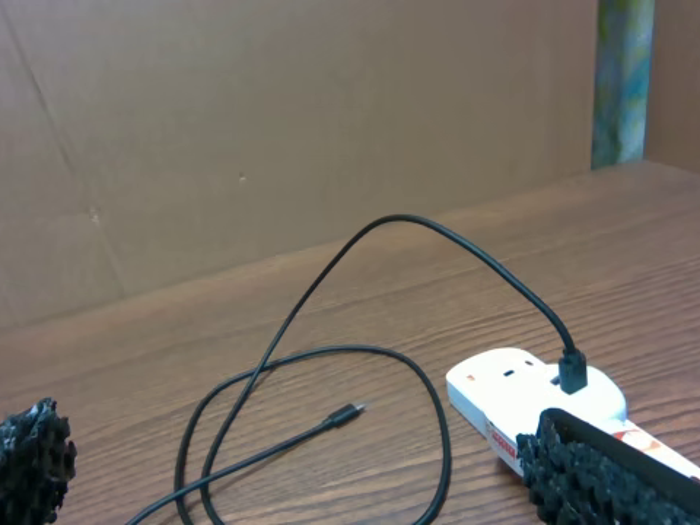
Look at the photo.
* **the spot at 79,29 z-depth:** 48.2 centimetres
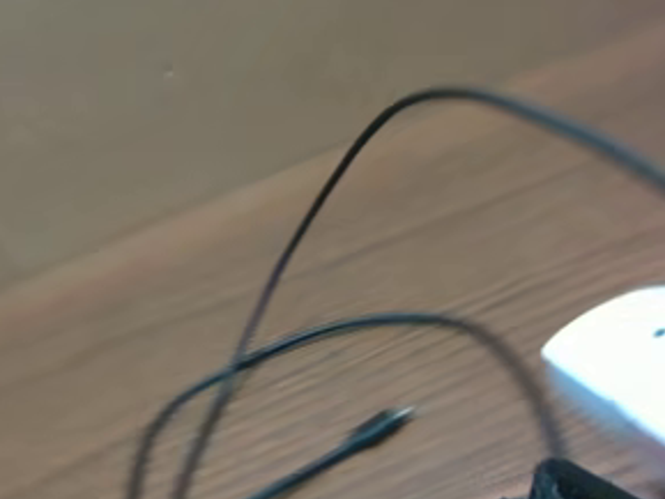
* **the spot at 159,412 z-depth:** 40.9 centimetres
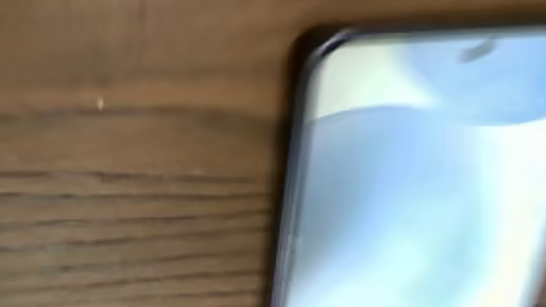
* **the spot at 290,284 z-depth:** 15.4 centimetres
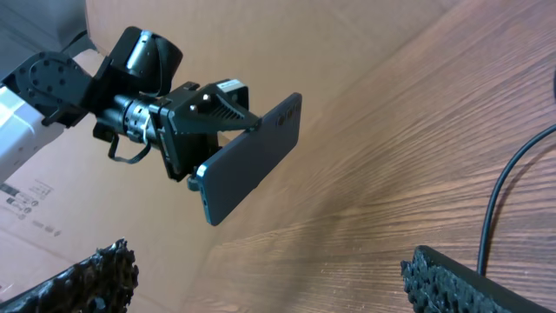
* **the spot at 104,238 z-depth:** 85.7 centimetres
